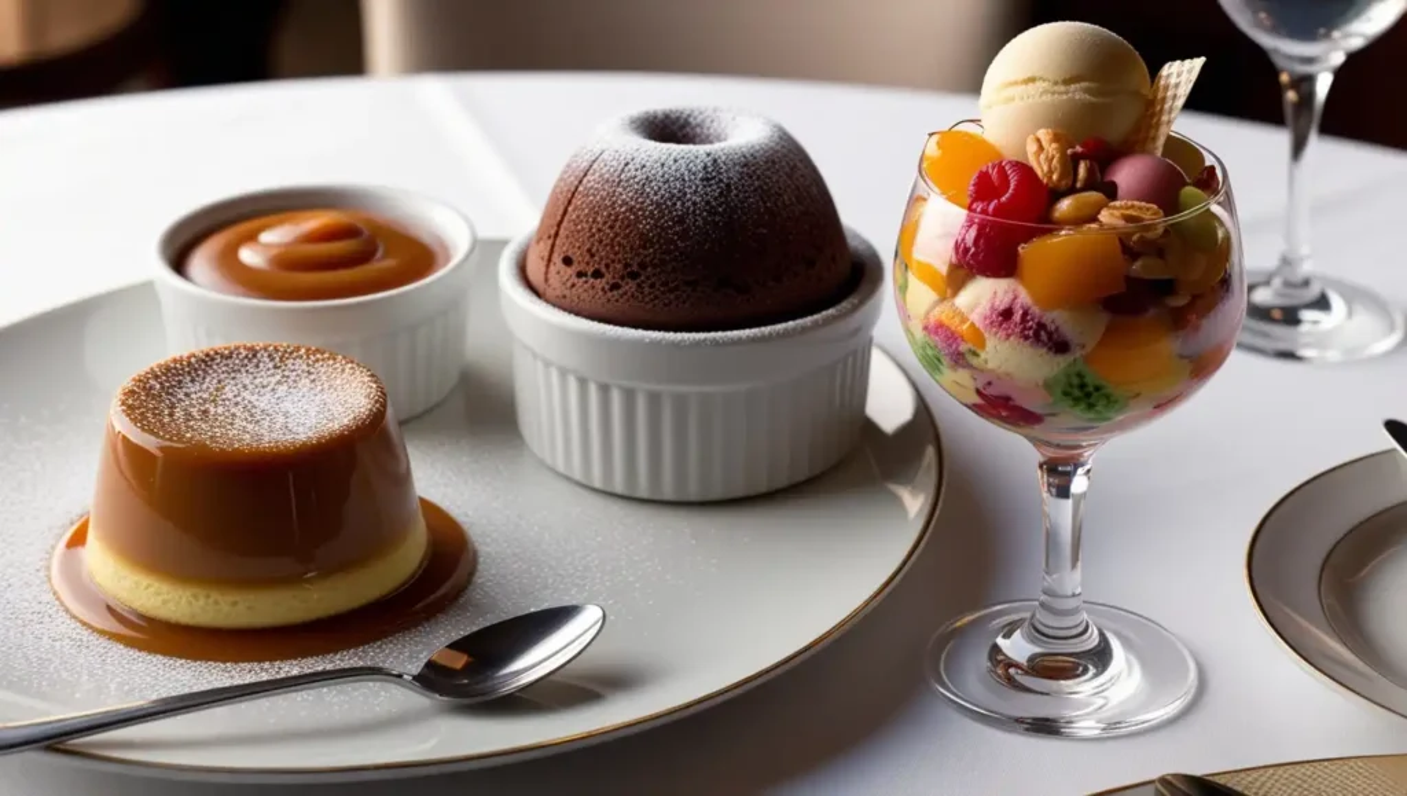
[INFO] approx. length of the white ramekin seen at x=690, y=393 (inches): 4
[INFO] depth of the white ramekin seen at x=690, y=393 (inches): 27
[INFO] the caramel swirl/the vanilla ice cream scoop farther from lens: caramel swirl
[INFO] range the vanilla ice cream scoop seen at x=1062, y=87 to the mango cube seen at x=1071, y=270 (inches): 2
